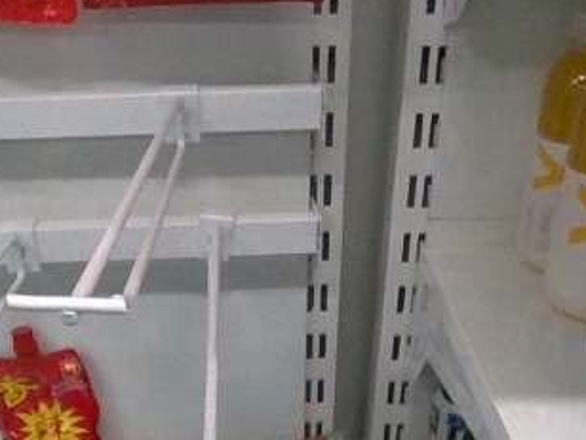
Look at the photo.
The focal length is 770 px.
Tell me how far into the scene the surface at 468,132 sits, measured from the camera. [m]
0.603 m
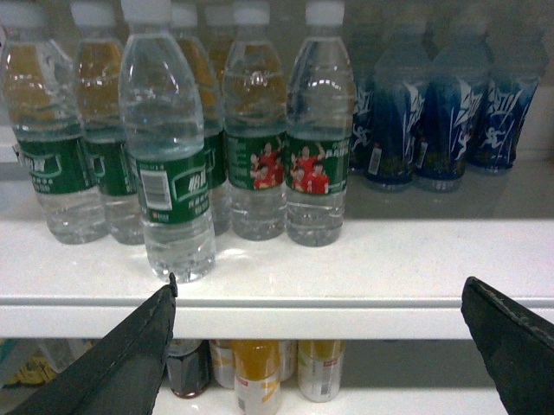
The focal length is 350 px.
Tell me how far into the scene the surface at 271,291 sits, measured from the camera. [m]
0.311 m
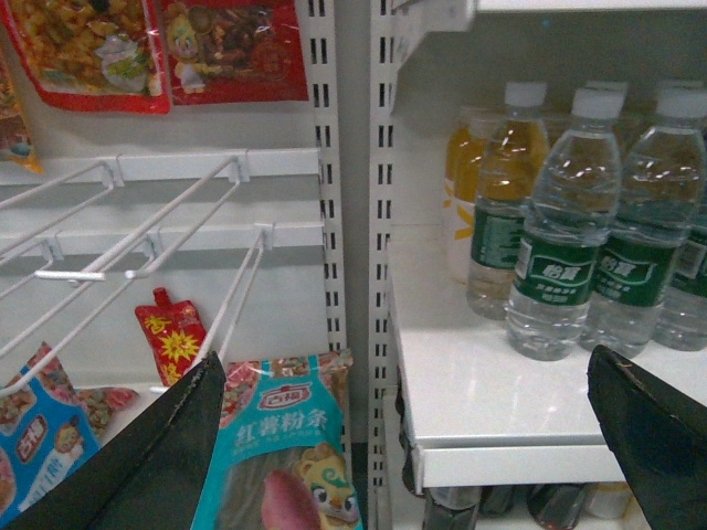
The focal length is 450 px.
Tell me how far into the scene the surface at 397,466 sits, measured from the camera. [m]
0.653 m
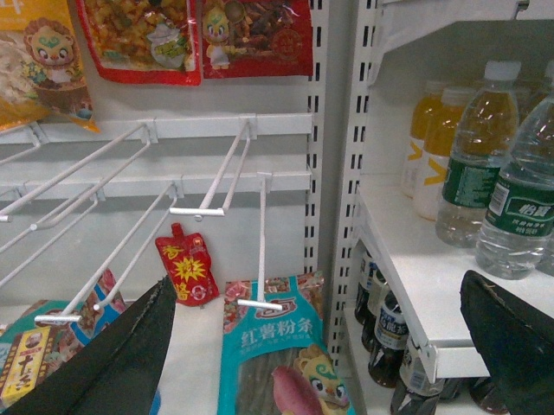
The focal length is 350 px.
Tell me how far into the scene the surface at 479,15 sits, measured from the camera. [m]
0.254 m
